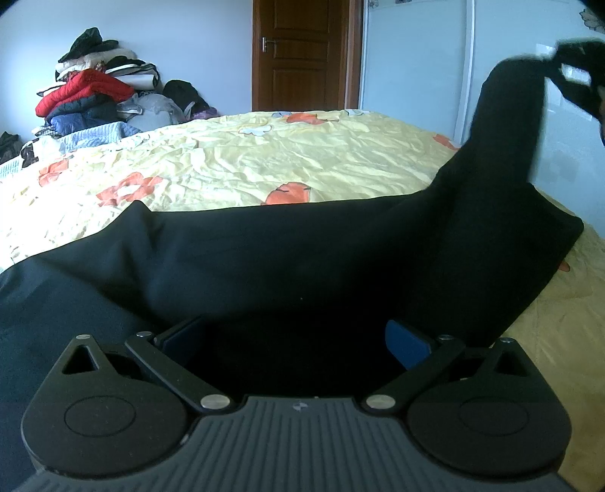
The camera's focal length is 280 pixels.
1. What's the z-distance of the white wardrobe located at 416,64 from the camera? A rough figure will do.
about 91 centimetres
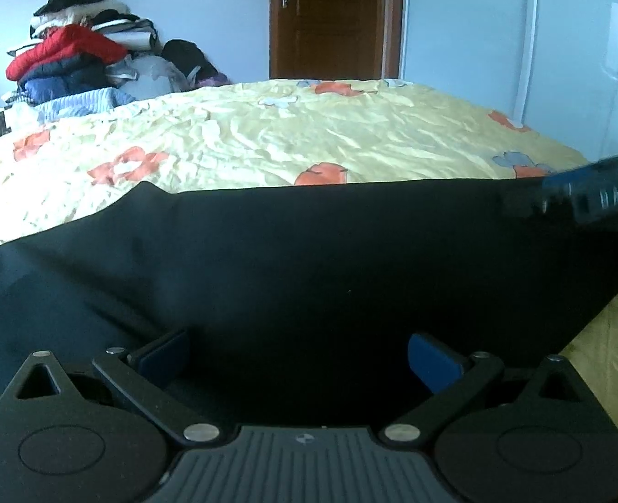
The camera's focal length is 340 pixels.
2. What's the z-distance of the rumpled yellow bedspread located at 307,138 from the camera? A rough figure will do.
about 37 centimetres
